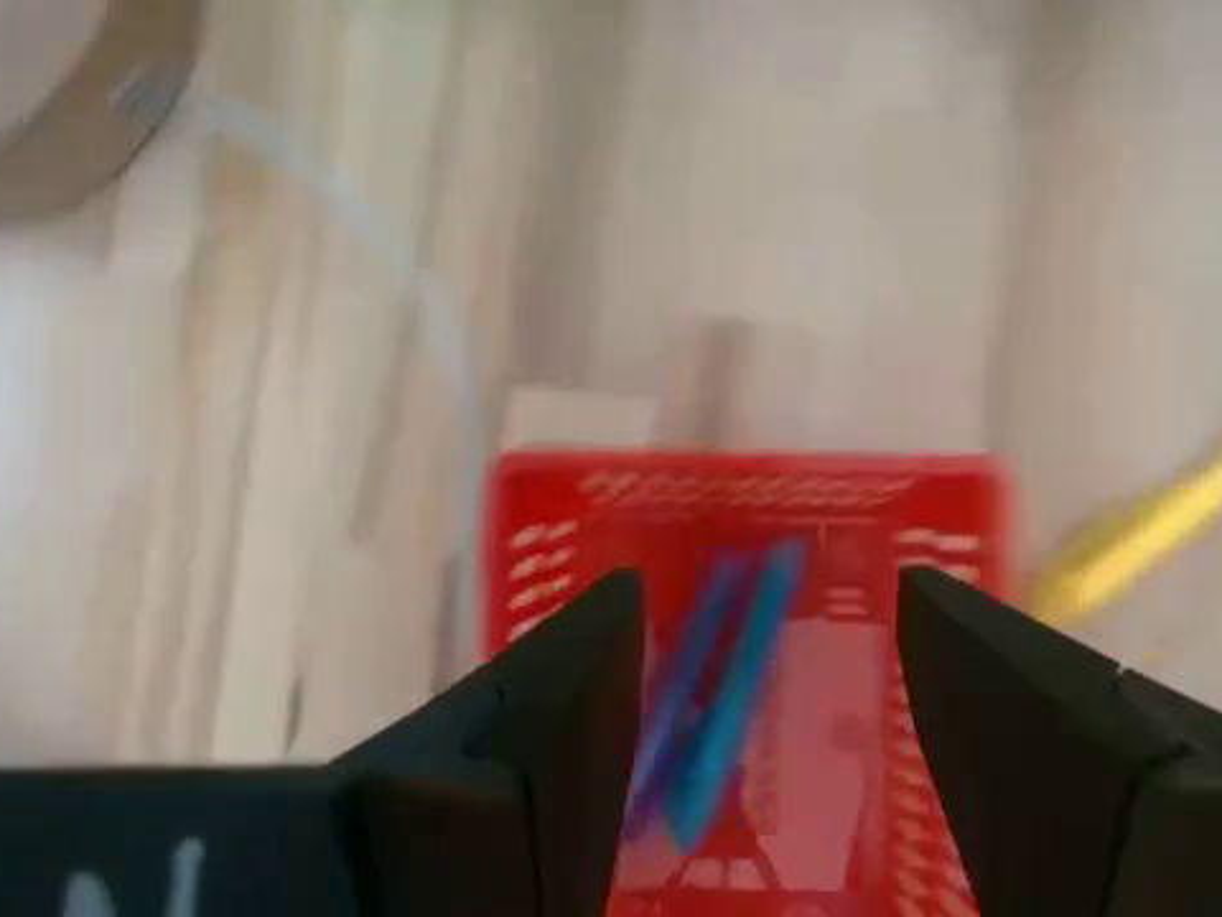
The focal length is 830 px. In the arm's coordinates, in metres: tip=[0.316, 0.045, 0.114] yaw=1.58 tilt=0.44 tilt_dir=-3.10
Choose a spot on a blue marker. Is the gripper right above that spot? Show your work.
Blue marker: pixel (734, 668)
Spot straight below the gripper: (749, 576)
Offset right in the image ≈ -0.004 m
Offset up in the image ≈ -0.025 m
Image right, in the arm's axes = (cos(yaw), sin(yaw)) = (cos(1.58), sin(1.58)) = (-0.009, 1.000)
Image up, in the arm's axes = (-sin(yaw), cos(yaw)) = (-1.000, -0.009)
Move = offset right * image right + offset up * image up = -0.004 * (-0.009, 1.000) + (-0.025) * (-1.000, -0.009) = (0.025, -0.004) m
Goal = tip + move = (0.316, 0.045) + (0.025, -0.004) = (0.341, 0.041) m
Distance to move = sqrt(0.025^2 + (-0.004)^2) = 0.025 m
Lined up (within 0.02 m)? 0.025 >= 0.02, so no
